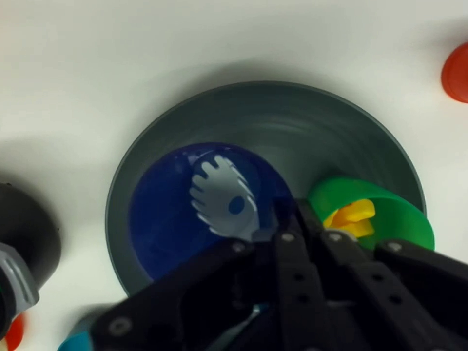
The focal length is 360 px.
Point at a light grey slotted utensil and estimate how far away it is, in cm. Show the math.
Location: (221, 199)
Opposite edges: (197, 215), (249, 189)
Size in pixels = √((249 - 197)² + (215 - 189)²) = 58 px
True size ≈ 3.0 cm
Depth = focal length · true size / size in pixels = 360 · 3.0 / 58 = 18.6 cm
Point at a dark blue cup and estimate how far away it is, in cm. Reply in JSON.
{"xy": [167, 214], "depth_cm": 17.9}
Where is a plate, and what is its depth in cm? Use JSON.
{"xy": [290, 109], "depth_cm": 27.1}
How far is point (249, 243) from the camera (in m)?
0.12
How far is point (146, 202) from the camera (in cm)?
17.9
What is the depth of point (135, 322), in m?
0.09
